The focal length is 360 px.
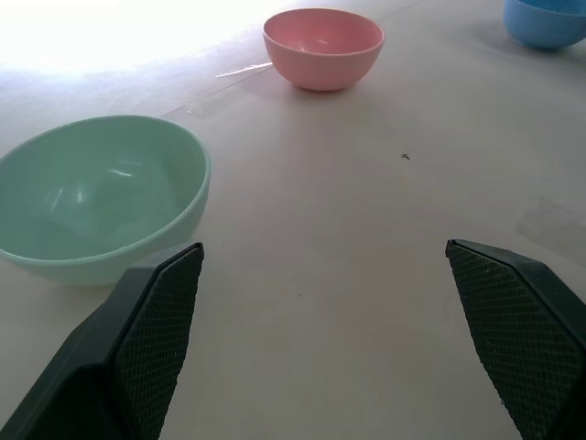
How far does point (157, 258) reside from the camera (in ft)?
0.275

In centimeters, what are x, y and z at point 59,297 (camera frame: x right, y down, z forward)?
(-13.6, 4.4, 20.7)

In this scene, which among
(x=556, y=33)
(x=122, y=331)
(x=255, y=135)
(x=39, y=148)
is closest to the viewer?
(x=122, y=331)

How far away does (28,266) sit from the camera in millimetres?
165

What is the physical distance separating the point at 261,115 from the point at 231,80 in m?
0.077

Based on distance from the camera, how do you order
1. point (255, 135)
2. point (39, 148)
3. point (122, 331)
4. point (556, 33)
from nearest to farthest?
1. point (122, 331)
2. point (39, 148)
3. point (255, 135)
4. point (556, 33)

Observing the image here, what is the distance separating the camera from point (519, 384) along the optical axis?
7.2 centimetres

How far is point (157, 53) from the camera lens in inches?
17.09

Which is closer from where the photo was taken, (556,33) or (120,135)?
(120,135)

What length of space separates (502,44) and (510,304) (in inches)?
21.88

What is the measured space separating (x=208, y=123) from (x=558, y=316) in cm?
32.4

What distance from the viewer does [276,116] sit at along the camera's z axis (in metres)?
0.351

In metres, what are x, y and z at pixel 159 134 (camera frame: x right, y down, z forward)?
(-0.094, -0.061, 0.251)

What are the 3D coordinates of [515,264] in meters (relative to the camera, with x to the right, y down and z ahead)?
(0.047, 0.009, 0.076)

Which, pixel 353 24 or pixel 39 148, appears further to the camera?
pixel 353 24

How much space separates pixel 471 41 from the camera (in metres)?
0.499

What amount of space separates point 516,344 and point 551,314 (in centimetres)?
1.2

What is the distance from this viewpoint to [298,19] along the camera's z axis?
402 millimetres

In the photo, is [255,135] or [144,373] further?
[255,135]

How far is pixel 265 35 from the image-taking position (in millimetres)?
352

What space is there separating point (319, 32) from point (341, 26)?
0.088 feet

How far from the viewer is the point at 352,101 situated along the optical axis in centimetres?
37.4

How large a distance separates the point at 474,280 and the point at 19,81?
47.4 cm
